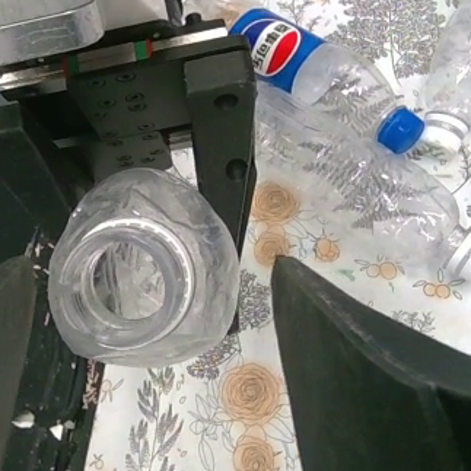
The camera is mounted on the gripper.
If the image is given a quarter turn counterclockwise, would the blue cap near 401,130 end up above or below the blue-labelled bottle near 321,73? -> above
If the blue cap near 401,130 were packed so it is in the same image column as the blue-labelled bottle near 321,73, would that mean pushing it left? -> yes
